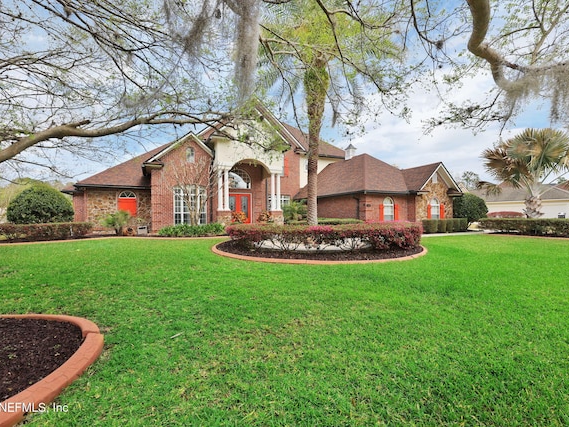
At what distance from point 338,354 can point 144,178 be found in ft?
54.0

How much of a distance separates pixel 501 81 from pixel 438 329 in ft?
9.18

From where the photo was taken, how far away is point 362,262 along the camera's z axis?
6.69 m

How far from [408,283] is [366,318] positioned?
1.95 metres

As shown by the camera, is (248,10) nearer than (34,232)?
Yes

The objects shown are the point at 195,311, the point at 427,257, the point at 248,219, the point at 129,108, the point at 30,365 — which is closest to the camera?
the point at 30,365

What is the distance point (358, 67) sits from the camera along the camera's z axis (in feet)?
13.4

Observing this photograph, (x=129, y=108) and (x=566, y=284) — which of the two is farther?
(x=566, y=284)

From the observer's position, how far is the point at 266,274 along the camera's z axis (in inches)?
223

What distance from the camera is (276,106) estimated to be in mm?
4983

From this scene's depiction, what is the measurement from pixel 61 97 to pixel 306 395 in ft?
15.9

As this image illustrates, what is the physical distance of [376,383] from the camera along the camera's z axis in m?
2.30

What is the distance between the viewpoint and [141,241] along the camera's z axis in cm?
1039

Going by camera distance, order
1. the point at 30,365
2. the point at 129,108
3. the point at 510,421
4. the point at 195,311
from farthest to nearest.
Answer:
the point at 195,311, the point at 129,108, the point at 30,365, the point at 510,421

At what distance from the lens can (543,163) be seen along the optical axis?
13.9m

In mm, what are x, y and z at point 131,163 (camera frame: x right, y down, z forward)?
(-9676, -3147, 16254)

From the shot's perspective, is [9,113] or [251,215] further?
[251,215]

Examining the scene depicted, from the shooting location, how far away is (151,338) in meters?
3.01

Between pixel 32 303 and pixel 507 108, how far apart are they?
6779 mm

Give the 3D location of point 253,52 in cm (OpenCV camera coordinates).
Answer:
(-31, -159, 257)

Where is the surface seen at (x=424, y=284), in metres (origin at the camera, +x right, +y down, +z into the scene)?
(2.64, 1.35, 5.02)

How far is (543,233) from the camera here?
1369 centimetres

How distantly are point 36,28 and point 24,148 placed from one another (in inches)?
92.4
